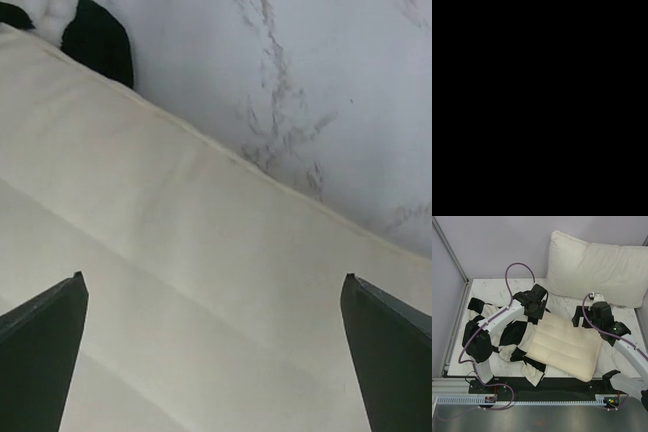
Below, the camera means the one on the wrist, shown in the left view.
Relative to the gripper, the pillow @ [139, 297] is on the left.
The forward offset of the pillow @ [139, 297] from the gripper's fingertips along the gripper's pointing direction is 2.1 in.
